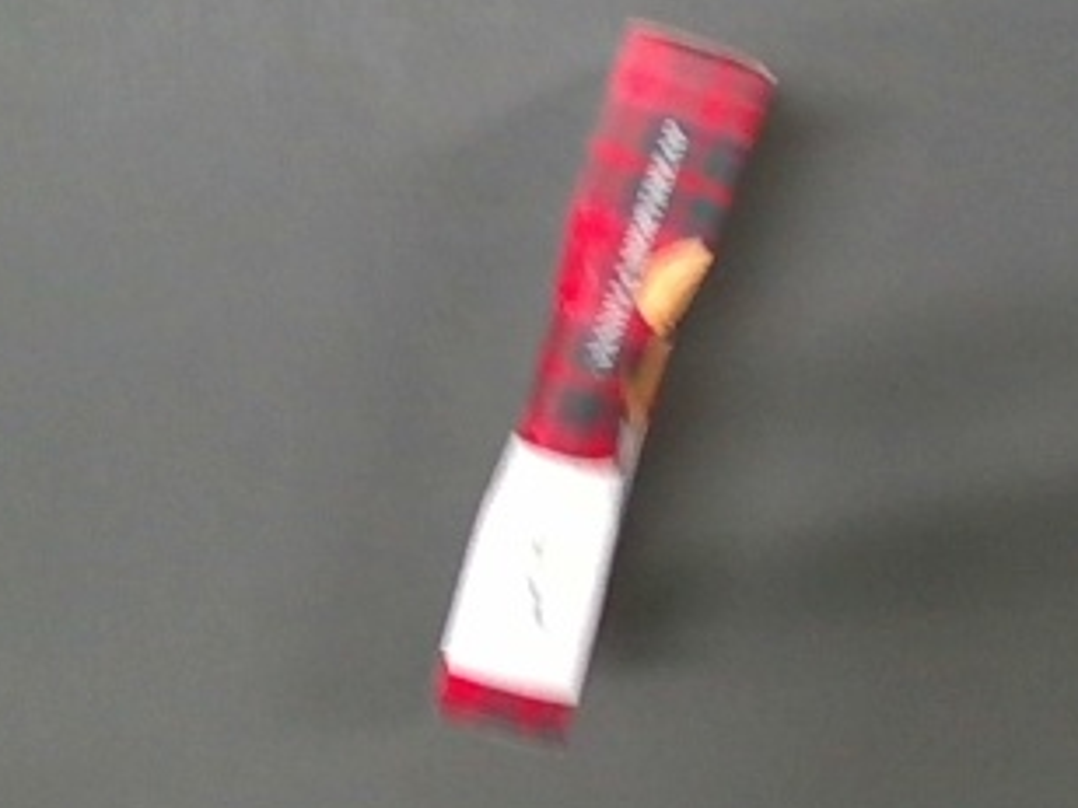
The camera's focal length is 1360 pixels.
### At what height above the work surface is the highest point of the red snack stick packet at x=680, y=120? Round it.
around 0.11 metres

